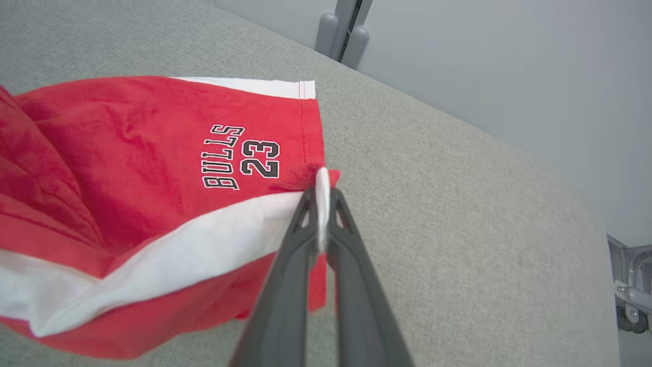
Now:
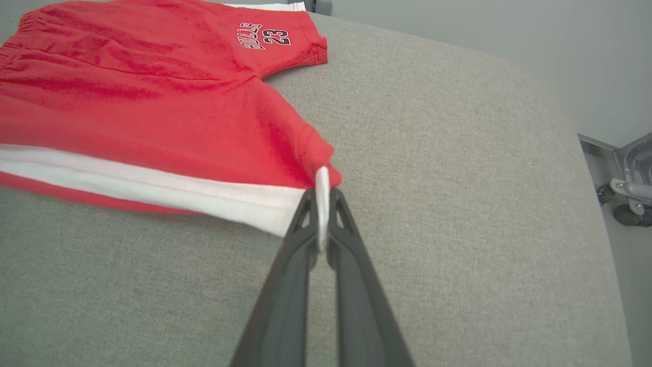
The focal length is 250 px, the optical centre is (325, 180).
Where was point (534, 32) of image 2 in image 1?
[581, 122]
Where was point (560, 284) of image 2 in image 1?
out of view
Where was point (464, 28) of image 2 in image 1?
[508, 100]
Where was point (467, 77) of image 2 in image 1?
[515, 204]
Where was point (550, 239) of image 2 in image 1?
out of view
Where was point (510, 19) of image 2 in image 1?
[560, 104]
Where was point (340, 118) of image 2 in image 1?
hidden
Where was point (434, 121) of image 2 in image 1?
[471, 272]
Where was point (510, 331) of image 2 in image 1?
out of view
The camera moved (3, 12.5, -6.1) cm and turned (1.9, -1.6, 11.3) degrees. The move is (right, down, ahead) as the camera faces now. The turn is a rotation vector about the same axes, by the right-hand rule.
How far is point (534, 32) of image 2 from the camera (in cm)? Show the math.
In image 1: (581, 122)
Lens distortion: too large to triangulate
Depth by eye ≈ 51.5 cm
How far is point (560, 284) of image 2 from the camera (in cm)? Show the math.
In image 1: out of view, so can't triangulate
Depth by eye ≈ 21.4 cm
